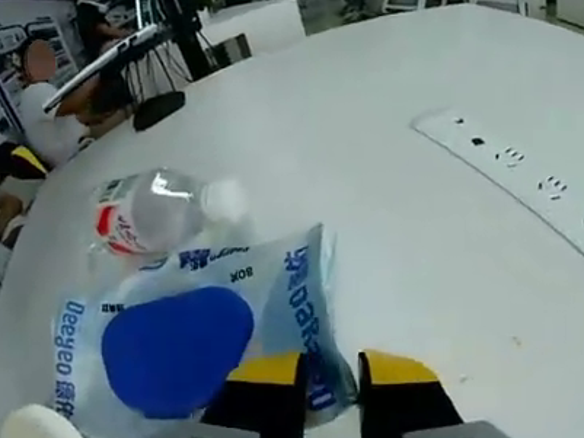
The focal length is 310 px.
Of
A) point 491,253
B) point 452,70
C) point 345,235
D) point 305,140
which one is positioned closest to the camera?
point 491,253

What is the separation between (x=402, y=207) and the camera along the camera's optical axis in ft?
0.62

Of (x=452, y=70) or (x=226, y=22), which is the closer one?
(x=452, y=70)

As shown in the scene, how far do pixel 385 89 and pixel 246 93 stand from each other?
0.20 m

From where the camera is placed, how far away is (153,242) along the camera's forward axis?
0.20 metres

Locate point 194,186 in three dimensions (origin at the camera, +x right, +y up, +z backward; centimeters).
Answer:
(-6.5, 2.1, -19.5)

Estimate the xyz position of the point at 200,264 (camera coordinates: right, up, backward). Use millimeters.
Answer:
(-60, -29, -192)

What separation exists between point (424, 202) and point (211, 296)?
0.14m

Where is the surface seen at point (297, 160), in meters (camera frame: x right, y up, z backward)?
(0.005, 0.049, -0.256)

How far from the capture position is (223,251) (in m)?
0.19

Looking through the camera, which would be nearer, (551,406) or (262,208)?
(551,406)

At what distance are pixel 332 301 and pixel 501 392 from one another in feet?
0.32

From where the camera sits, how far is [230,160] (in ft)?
0.95

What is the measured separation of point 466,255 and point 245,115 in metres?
0.30

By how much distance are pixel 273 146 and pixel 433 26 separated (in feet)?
1.51

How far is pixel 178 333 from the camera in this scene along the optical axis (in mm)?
158

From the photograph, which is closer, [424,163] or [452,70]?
[424,163]

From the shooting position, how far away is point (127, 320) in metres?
0.17

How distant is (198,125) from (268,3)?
1.78 metres

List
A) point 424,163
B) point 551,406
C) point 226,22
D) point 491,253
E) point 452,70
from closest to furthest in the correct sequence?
point 551,406
point 491,253
point 424,163
point 452,70
point 226,22

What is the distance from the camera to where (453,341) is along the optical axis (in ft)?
0.40

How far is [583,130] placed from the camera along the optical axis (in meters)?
0.18

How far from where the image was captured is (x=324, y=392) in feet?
0.33
